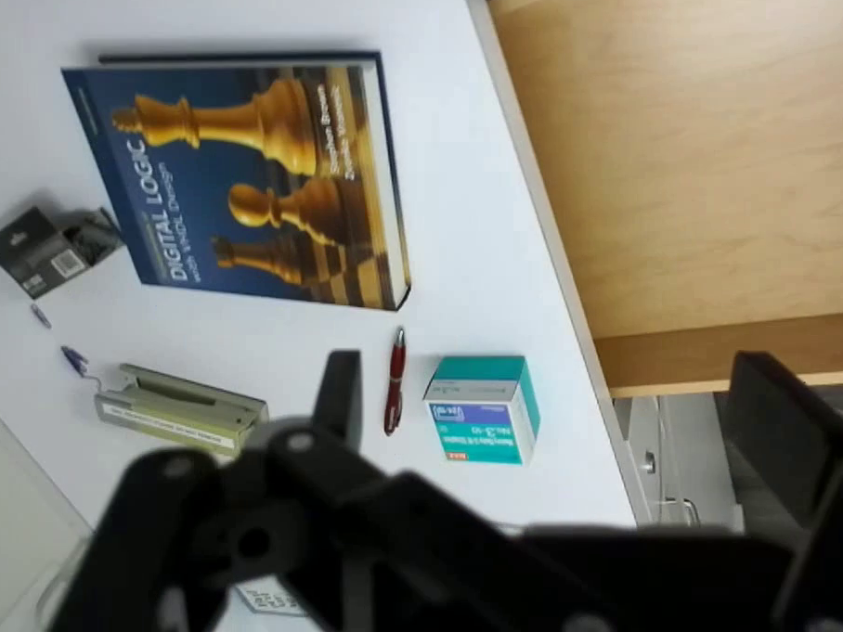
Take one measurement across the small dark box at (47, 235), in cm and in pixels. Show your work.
Real span ≈ 7.3 cm
Opposite edges: (29, 207), (75, 277)
Apparent span = √((75 − 29)² + (277 − 207)²) = 84 px
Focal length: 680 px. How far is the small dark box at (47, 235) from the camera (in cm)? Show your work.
Depth = focal length × real span / apparent span = 680 × 7.3 / 84 = 59.1 cm
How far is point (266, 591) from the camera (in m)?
0.936
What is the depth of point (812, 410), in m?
0.127
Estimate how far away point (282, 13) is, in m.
0.462
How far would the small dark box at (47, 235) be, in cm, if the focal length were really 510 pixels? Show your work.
Depth = focal length × real span / apparent span = 510 × 7.3 / 84 = 44.3 cm
